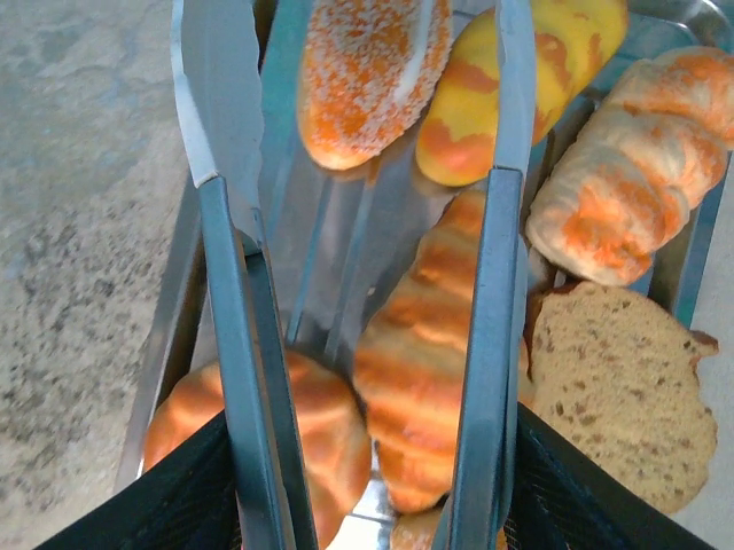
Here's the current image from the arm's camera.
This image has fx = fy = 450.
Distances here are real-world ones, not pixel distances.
Question: I want to know how far the point at (x=102, y=470) is from the point at (x=155, y=273). No need to be exact. Say it as you would aloud.
Answer: one hundred five millimetres

Question: I want to know how far the point at (x=109, y=204) is from the point at (x=708, y=454). No need to be exact. Say it as you would aloud.
Answer: three hundred seven millimetres

Question: I want to know how far the point at (x=45, y=339) is from the point at (x=733, y=335). No need to be exact. Say it as you would aloud.
Answer: three hundred fifty-nine millimetres

Question: Need depth of the point at (x=102, y=470) from the camera. No need to be exact. Say it as you would aloud.
Answer: two hundred twenty-eight millimetres

Question: Which is the more distant of the point at (x=733, y=335) and the point at (x=695, y=166)?
Answer: the point at (x=733, y=335)

Question: Does the point at (x=155, y=273) lie beyond 400 millimetres of the camera?
Answer: no

